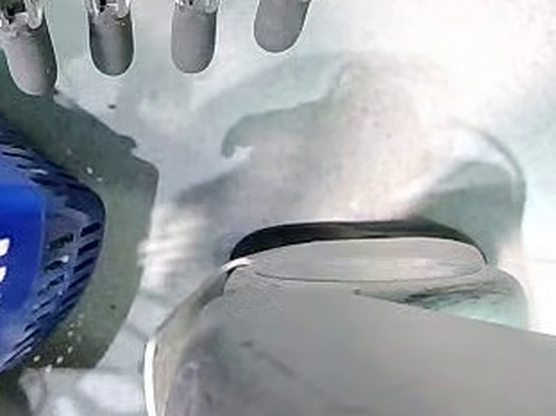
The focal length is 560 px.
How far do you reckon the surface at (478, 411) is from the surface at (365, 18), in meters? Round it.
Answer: ~0.52 m
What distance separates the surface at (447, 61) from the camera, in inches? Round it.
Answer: ~23 in
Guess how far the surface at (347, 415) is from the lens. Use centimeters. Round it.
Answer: ~13 cm
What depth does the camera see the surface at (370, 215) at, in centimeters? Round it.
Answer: ~60 cm
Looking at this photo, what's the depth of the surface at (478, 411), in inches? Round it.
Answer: ~5 in
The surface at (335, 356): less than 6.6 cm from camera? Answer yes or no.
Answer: No
